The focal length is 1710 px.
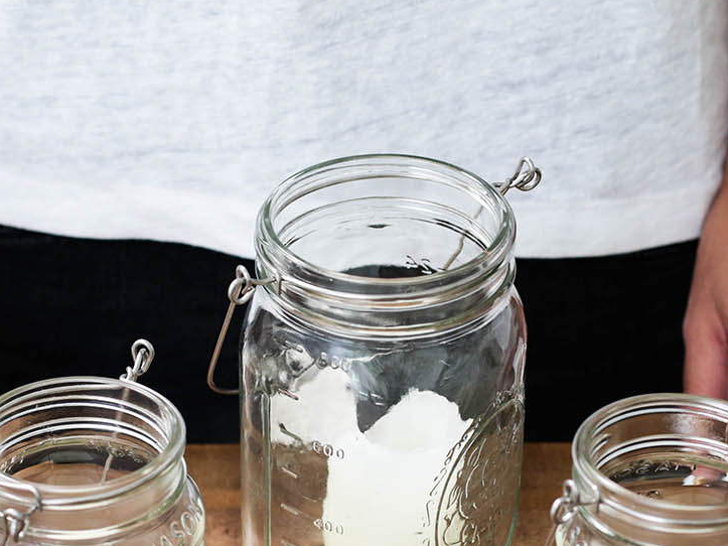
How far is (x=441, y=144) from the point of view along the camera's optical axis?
3.48ft

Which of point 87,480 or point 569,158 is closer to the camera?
point 87,480

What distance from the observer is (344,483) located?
0.81 m

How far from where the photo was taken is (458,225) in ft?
2.83

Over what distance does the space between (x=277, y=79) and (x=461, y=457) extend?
31cm

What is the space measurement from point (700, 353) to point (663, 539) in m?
0.29

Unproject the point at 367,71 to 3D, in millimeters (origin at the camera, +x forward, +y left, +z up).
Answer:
(1029, -2, 120)

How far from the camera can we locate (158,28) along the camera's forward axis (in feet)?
3.39

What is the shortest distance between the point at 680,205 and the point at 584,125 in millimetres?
85

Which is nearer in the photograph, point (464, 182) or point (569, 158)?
point (464, 182)

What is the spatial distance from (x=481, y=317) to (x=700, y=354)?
23 cm

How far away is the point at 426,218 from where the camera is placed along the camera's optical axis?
34.3 inches

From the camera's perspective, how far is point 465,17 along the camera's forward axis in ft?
3.36

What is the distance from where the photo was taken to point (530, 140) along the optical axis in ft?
3.49

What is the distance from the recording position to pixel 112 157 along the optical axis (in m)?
1.07

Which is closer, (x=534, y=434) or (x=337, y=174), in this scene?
(x=337, y=174)

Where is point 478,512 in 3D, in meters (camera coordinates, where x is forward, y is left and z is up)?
(0.84, -0.06, -0.12)

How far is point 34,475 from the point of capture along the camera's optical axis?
798 millimetres

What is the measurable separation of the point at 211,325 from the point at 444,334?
0.36 meters

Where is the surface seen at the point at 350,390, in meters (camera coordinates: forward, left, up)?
(0.82, 0.01, -0.06)

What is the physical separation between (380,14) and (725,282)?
25cm
